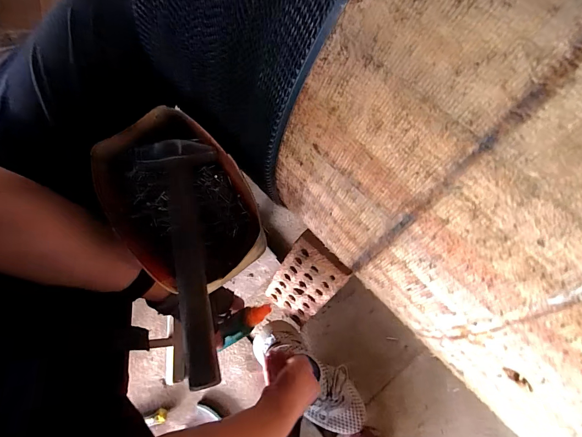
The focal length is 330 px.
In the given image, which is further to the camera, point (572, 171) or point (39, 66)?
point (39, 66)

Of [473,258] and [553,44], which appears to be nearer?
[553,44]

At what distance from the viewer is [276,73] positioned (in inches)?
10.43

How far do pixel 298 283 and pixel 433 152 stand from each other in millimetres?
440

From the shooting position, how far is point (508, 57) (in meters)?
0.181

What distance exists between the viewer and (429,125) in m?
0.214

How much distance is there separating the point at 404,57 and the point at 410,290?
0.197 m

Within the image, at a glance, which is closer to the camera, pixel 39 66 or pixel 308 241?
pixel 39 66

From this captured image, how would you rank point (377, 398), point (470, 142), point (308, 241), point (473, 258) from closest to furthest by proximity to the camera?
point (470, 142), point (473, 258), point (308, 241), point (377, 398)

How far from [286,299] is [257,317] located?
17.6 cm

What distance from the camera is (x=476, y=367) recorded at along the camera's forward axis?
30.2 cm

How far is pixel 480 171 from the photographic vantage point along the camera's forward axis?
0.207 m

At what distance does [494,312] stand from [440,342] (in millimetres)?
105

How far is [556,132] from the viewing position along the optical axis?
0.585 ft

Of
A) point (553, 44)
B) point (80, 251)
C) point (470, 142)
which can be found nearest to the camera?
point (553, 44)

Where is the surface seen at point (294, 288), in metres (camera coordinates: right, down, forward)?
(0.006, 0.135, 0.637)

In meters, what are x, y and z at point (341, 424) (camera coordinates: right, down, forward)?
(0.100, 0.404, 0.643)

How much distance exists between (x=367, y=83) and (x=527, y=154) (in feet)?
0.352

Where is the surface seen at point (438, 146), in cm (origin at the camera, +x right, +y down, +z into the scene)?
(9.7, -4.8, 21.6)

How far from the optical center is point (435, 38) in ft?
0.642

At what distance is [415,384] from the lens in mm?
700

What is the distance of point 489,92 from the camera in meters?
0.191

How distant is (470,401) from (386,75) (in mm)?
728
